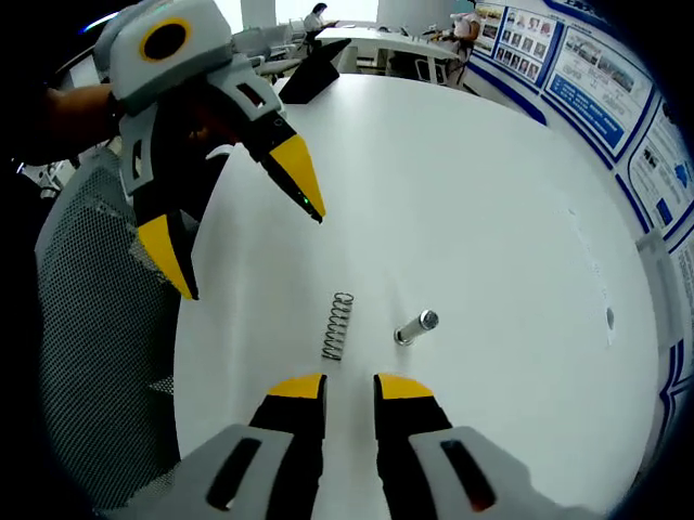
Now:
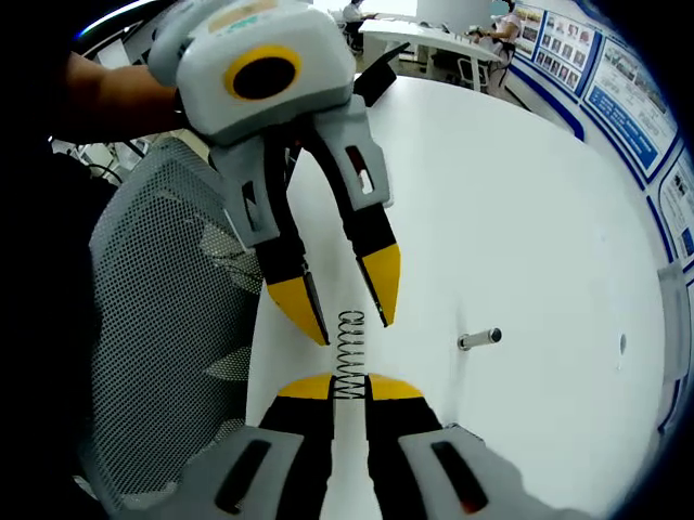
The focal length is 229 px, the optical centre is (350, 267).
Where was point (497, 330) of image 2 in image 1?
[430, 314]
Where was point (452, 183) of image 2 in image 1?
[386, 164]
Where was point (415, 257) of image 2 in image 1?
[339, 242]
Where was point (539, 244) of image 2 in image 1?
[494, 219]
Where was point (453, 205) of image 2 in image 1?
[386, 185]
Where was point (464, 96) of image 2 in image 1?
[411, 87]
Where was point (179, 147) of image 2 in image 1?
[109, 155]
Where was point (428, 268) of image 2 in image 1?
[354, 253]
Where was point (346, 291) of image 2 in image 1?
[261, 286]
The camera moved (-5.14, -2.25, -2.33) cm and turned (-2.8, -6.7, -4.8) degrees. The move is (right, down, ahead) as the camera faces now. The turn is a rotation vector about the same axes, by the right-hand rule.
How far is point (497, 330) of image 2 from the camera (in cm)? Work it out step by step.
Match in image 1: (430, 314)
Lens distortion: too large to triangulate
Estimated depth ≈ 14.2 cm
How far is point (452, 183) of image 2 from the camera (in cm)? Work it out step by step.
Match in image 1: (386, 164)
Lens distortion: too large to triangulate
Estimated depth ≈ 27.4 cm
